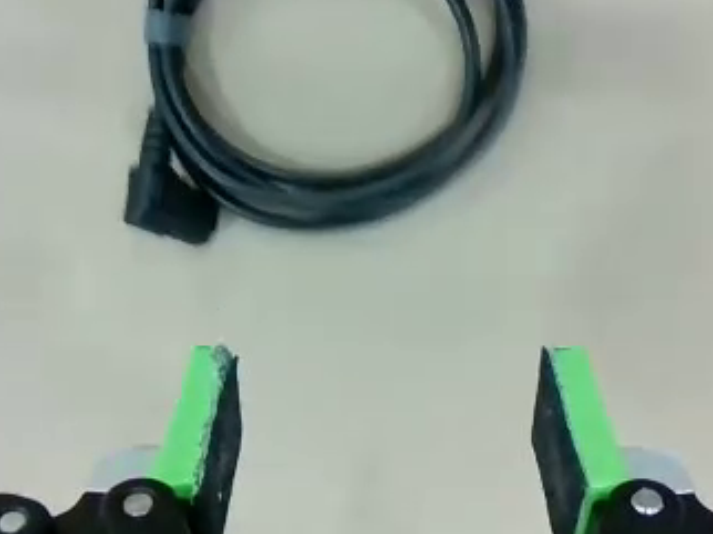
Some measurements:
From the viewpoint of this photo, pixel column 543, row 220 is 32.8 centimeters away.
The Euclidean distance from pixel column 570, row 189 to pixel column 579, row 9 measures 7.4 centimeters.
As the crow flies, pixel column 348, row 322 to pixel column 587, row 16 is 16.5 centimeters.
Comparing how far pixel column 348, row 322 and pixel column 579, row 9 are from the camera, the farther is pixel column 348, row 322.
